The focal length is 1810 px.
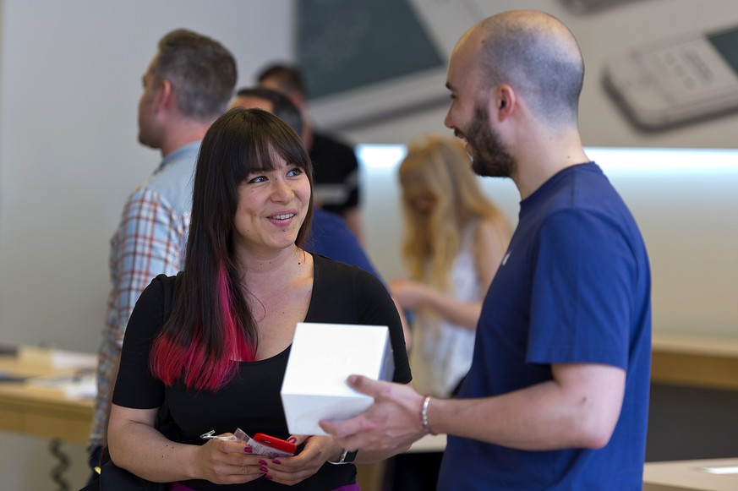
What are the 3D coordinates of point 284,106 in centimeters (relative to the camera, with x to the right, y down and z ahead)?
(-24, -40, 514)

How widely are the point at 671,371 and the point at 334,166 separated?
2151 mm

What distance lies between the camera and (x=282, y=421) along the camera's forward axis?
332 cm

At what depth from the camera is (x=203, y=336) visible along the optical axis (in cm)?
338

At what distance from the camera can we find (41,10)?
829cm

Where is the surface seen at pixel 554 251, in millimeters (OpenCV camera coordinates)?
(269, 9, 2629)

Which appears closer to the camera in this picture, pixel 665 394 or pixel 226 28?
pixel 665 394

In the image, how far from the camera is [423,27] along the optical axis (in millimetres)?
10078

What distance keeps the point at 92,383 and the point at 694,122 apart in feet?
9.96

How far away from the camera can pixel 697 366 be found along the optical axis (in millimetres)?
7461

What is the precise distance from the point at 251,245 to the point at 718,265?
509 centimetres

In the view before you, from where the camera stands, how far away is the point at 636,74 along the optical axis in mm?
8562

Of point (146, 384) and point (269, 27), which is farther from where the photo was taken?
point (269, 27)

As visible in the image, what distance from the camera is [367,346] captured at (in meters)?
2.77

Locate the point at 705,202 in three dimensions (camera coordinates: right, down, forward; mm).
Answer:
(1571, -201, 8461)

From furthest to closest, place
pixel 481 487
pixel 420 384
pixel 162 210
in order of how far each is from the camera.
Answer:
pixel 420 384, pixel 162 210, pixel 481 487

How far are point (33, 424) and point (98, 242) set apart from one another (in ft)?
8.41

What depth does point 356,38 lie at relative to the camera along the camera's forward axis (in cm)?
1059

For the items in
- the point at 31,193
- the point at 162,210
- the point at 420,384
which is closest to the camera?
the point at 162,210

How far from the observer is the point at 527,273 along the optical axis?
279 centimetres

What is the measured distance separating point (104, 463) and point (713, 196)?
5.25m

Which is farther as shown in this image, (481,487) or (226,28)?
(226,28)

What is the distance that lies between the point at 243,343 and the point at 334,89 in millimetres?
7489
